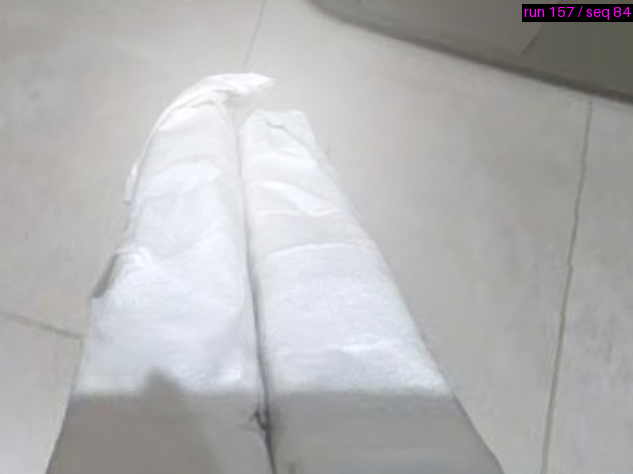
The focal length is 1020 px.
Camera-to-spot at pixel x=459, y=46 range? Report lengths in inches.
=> 40.7 inches
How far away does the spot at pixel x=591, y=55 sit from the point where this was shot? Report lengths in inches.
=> 39.9 inches
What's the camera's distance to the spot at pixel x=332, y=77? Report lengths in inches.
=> 40.5 inches
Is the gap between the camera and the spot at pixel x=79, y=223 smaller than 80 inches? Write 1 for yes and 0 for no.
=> 1
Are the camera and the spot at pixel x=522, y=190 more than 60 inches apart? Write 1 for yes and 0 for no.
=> 0
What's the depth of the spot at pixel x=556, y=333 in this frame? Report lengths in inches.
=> 38.2 inches
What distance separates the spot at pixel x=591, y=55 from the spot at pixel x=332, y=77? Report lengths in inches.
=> 9.4 inches
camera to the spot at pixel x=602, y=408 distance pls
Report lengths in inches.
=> 37.4 inches
